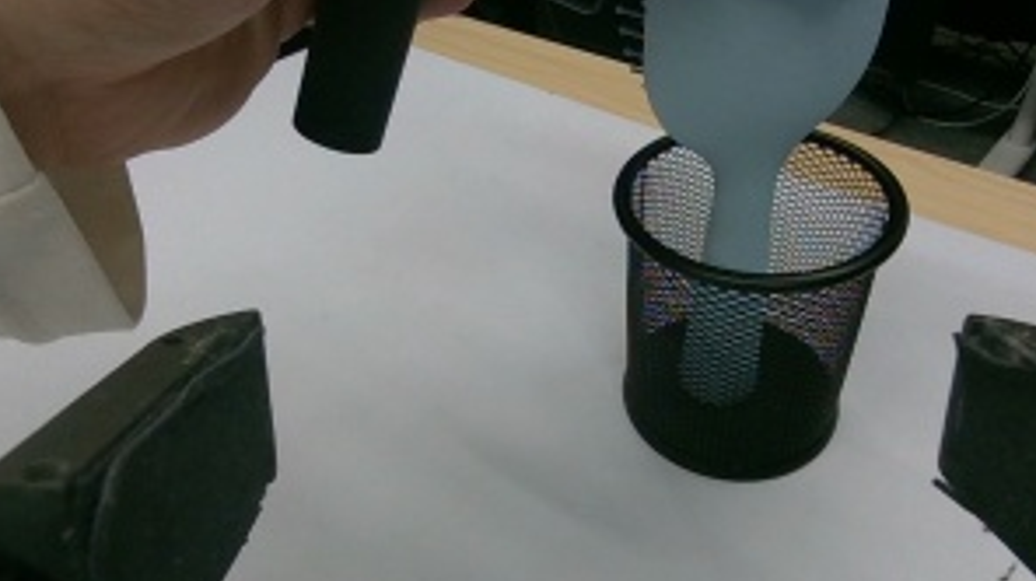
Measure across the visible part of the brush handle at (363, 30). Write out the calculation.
Physical span ≈ 2.2 cm
Edge pixels: (315, 17), (406, 42)
Span in the image = sqrt((406 - 315)^2 + (42 - 17)^2) = 94 px
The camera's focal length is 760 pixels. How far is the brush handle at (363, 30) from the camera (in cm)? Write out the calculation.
Depth = focal length * physical span / span in the image = 760 * 2.2 / 94 = 17.8 cm
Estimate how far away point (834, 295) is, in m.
0.22
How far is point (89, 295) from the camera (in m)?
0.15
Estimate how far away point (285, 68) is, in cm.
55.0
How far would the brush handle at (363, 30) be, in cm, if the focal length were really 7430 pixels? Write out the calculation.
Depth = focal length * physical span / span in the image = 7430 * 2.2 / 94 = 173.9 cm
